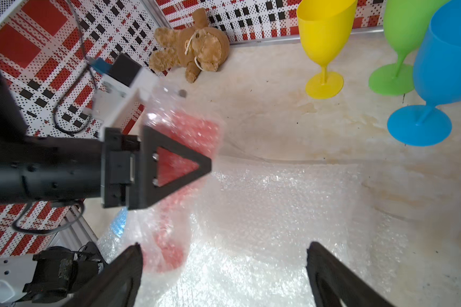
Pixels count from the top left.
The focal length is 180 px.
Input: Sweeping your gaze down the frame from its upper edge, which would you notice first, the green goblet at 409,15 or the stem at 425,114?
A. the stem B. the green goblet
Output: B.
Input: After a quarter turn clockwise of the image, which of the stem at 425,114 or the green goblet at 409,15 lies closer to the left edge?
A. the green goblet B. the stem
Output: B.
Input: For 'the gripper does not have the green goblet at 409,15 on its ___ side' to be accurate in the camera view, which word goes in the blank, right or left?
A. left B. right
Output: A.
